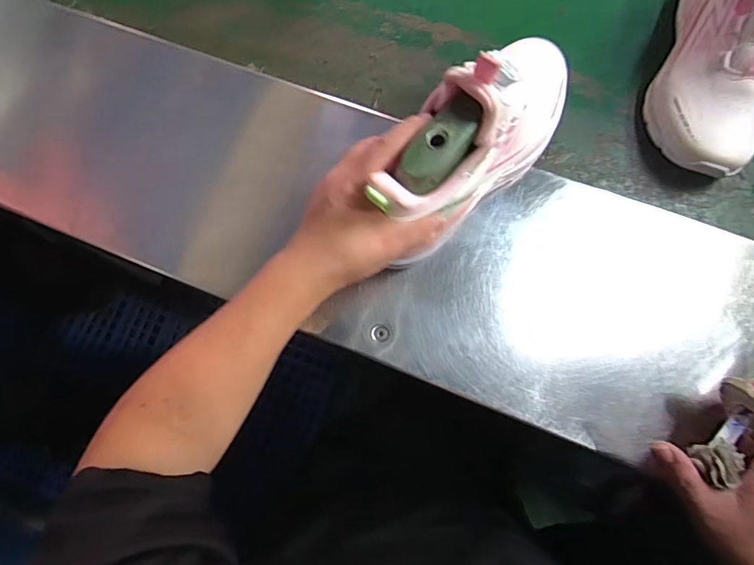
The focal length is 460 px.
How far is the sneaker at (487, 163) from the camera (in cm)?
37.7
